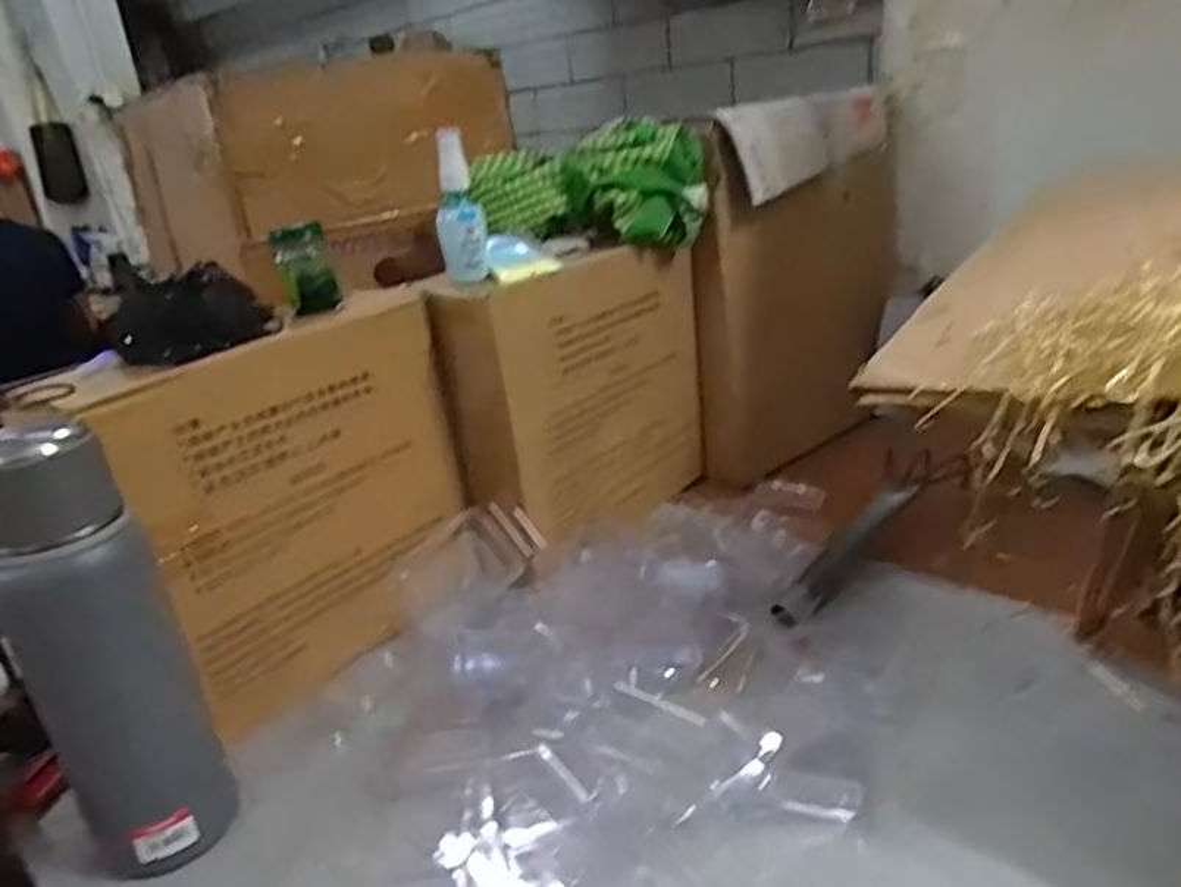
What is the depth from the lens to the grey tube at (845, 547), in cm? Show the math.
Edge pixels: (899, 485), (782, 625)
Real size parallel to the image plane ≈ 15.4 cm
Size in pixels = √((899 − 782)² + (625 − 485)²) = 182 px
Focal length ≈ 850 px
Distance = focal length × real size ÷ size in pixels = 850 × 15.4 ÷ 182 = 71.9 cm
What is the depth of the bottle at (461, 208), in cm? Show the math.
Edge pixels: (446, 126), (469, 283)
Real size parallel to the image plane ≈ 13.0 cm
Size in pixels = √((469 − 446)² + (283 − 126)²) = 159 px
Distance = focal length × real size ÷ size in pixels = 850 × 13.0 ÷ 159 = 69.5 cm
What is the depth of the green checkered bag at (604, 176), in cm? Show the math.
Edge pixels: (469, 169), (707, 188)
Real size parallel to the image plane ≈ 22.6 cm
Size in pixels = √((707 − 469)² + (188 − 169)²) = 239 px
Distance = focal length × real size ÷ size in pixels = 850 × 22.6 ÷ 239 = 80.4 cm
